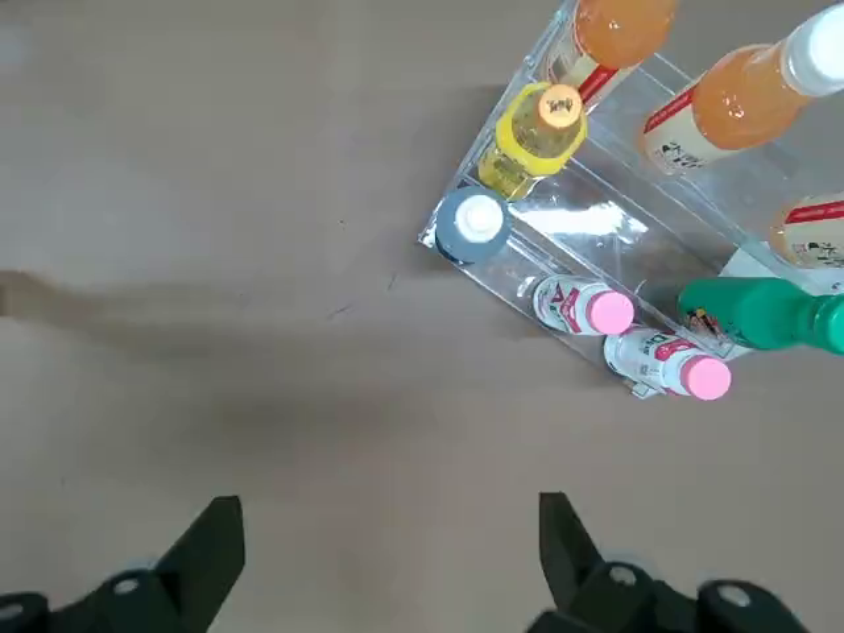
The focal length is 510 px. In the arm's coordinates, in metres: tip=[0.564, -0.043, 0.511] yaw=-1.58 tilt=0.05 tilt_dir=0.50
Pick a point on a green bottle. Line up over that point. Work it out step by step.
Green bottle: pixel (762, 313)
Spot straight below the gripper: (427, 331)
Gap right in the picture ≈ 0.286 m
Gap up in the picture ≈ 0.036 m
Picture right, in the arm's axes = (cos(yaw), sin(yaw)) = (cos(-1.58), sin(-1.58)) = (-0.009, -1.000)
Picture up, in the arm's axes = (-sin(yaw), cos(yaw)) = (1.000, -0.009)
Move = gap right * picture right + gap up * picture up = 0.286 * (-0.009, -1.000) + 0.036 * (1.000, -0.009) = (0.033, -0.286) m
Target = tip + move = (0.564, -0.043) + (0.033, -0.286) = (0.597, -0.329) m
Length of the move = sqrt(0.033^2 + (-0.286)^2) = 0.288 m
Lined up to begin with (within 0.02 m)? 0.288 >= 0.02, so no
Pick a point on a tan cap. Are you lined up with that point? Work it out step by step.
Tan cap: pixel (561, 104)
Spot straight below the gripper: (427, 331)
Gap right in the picture ≈ 0.094 m
Gap up in the picture ≈ 0.179 m
Picture right, in the arm's axes = (cos(yaw), sin(yaw)) = (cos(-1.58), sin(-1.58)) = (-0.009, -1.000)
Picture up, in the arm's axes = (-sin(yaw), cos(yaw)) = (1.000, -0.009)
Move = gap right * picture right + gap up * picture up = 0.094 * (-0.009, -1.000) + 0.179 * (1.000, -0.009) = (0.178, -0.096) m
Target = tip + move = (0.564, -0.043) + (0.178, -0.096) = (0.742, -0.139) m
Length of the move = sqrt(0.178^2 + (-0.096)^2) = 0.202 m
Lined up (within 0.02 m)? 0.202 >= 0.02, so no
